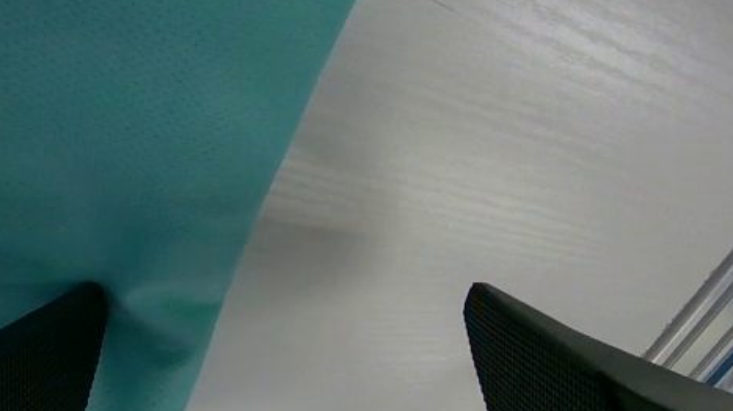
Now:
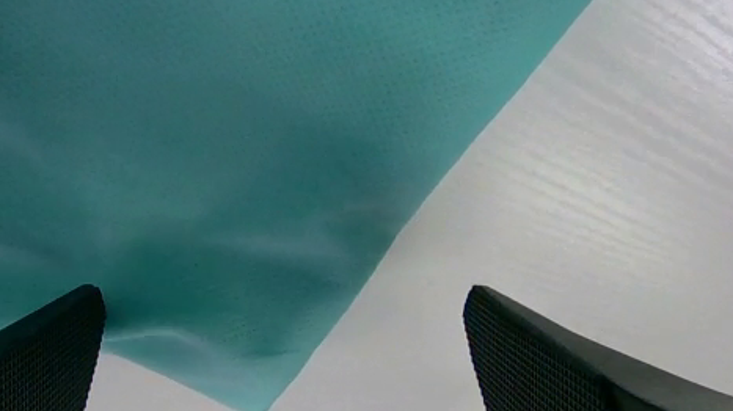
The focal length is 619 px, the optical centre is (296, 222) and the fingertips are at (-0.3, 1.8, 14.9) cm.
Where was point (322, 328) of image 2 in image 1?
[175, 403]
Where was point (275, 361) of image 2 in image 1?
out of view
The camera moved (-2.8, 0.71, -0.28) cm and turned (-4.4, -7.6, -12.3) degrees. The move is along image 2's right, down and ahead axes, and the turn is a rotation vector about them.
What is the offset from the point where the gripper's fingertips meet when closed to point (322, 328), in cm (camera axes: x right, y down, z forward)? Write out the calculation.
Same point in image 1: (175, 403)
Lens distortion: small
Corrected for the turn = (175, 403) rotated by (4.4, 7.6, 12.3) degrees = (230, 330)
Parallax in x = 230 - 322 = -92 px
Pixels from centre = 230 - 296 = -66 px
Depth = (focal length · move right - pixels from centre · move ahead) / parallax = (619 · (-2.8) - (-66) · (-0.28)) / (-92) = (-1733.2 - 18.48) / (-92) = -1751.68 / (-92) = 19.0 cm
Right of the camera = (x - centre x) · depth / focal length = (322 - 296) · 19.0 / 619 = 0.8 cm
Down from the camera = (y - centre y) · depth / focal length = (328 - 222) · 19.0 / 619 = 3.3 cm
From the fingertips = (right, down, depth) - fingertips = (0.8, 3.3, 19.0) - (-0.3, 1.8, 14.9) = (1.1, 1.5, 4.1) cm
Between the fingers? no
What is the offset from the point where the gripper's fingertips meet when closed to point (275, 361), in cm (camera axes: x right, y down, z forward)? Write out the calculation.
Same point in image 1: out of view, so can't triangulate
Depth ≈ 18.4 cm
Right of the camera = (x - centre x) · depth / focal length = (275 - 296) · 18.4 / 619 = -0.6 cm
Down from the camera = (y - centre y) · depth / focal length = (361 - 222) · 18.4 / 619 = 4.1 cm
From the fingertips = (right, down, depth) - fingertips = (-0.6, 4.1, 18.4) - (-0.3, 1.8, 14.9) = (-0.3, 2.3, 3.5) cm
Between the fingers? no
